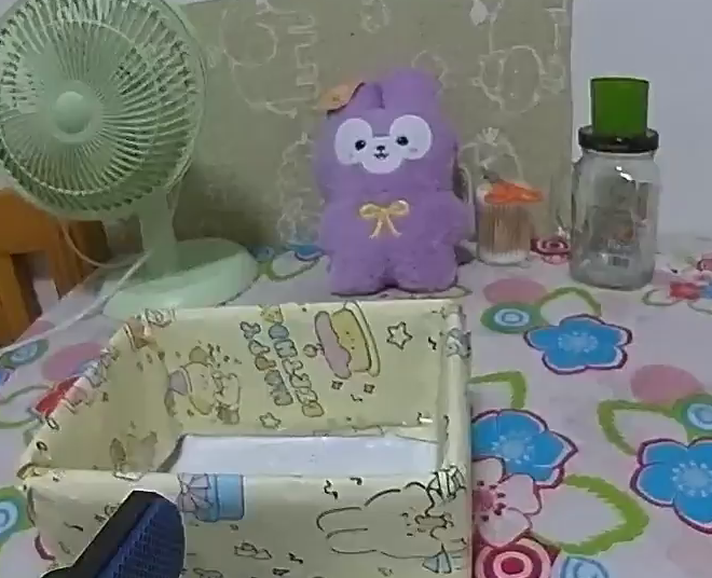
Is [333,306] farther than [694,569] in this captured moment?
Yes

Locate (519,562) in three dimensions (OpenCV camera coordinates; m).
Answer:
(0.078, 0.136, 0.303)

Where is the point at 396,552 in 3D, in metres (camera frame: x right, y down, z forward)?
(0.014, 0.103, 0.246)

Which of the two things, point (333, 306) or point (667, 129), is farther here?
point (667, 129)

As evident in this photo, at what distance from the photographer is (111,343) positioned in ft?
1.170

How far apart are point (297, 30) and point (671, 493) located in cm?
56.4

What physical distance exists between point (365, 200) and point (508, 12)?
0.244 m

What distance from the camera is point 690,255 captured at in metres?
0.618

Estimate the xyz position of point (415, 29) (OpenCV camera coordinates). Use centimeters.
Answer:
(5.5, -26.5, 64.1)

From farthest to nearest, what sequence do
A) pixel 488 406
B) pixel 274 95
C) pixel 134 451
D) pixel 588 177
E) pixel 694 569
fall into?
pixel 274 95 → pixel 588 177 → pixel 488 406 → pixel 134 451 → pixel 694 569

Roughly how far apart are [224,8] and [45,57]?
0.240 meters

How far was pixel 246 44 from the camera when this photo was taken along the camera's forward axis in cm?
67.6

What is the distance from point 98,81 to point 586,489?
1.507ft

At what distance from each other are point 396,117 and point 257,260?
22.5 cm

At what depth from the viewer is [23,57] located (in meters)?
0.485

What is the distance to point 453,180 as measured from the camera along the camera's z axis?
618 millimetres

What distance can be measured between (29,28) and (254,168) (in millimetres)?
314

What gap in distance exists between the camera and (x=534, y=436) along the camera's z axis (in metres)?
0.394

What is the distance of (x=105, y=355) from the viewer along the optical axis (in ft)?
1.140

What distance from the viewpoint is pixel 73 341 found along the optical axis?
59.2 centimetres

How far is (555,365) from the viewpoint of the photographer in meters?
0.466

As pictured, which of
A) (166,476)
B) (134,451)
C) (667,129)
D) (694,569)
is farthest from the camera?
(667,129)

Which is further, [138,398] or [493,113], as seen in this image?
[493,113]
